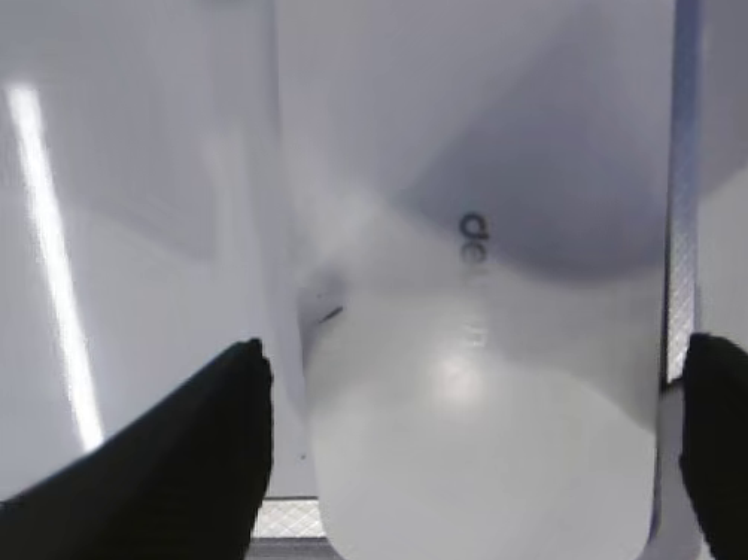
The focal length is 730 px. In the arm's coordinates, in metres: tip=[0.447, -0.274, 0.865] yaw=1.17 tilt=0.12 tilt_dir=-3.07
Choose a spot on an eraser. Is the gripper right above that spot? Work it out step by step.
Eraser: at (477, 228)
Where the gripper would land: (473, 378)
Error right in the image ≈ -0.001 m
Error up in the image ≈ 0.027 m
Image right, in the arm's axes = (cos(yaw), sin(yaw)) = (cos(1.17), sin(1.17)) = (0.390, 0.921)
Image up, in the arm's axes = (-sin(yaw), cos(yaw)) = (-0.921, 0.390)
Move = error right * image right + error up * image up = -0.001 * (0.390, 0.921) + 0.027 * (-0.921, 0.390) = (-0.025, 0.010) m
Target = tip + move = (0.447, -0.274) + (-0.025, 0.010) = (0.422, -0.264) m
Distance to move = sqrt((-0.025)^2 + 0.010^2) = 0.027 m
Lined up (within 0.02 m)? 0.027 >= 0.02, so no
